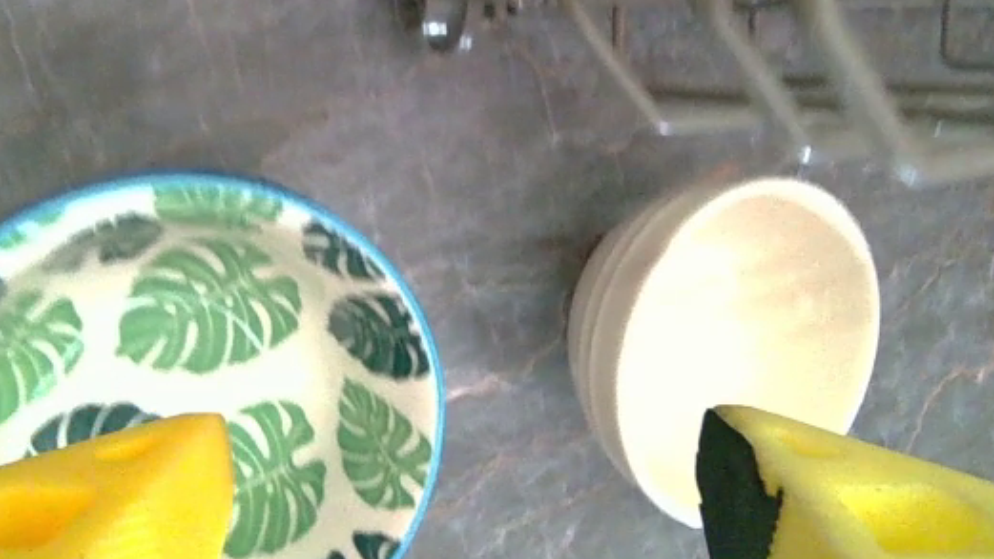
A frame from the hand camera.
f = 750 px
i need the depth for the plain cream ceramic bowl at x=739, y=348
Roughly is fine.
29 centimetres
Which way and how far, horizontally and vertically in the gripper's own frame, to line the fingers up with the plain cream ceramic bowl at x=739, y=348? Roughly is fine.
right: 11 centimetres and down: 12 centimetres
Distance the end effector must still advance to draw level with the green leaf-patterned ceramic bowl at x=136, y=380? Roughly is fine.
8 centimetres
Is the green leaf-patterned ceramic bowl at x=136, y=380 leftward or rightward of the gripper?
left
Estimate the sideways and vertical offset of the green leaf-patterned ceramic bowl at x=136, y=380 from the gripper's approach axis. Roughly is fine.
left: 9 centimetres and down: 7 centimetres
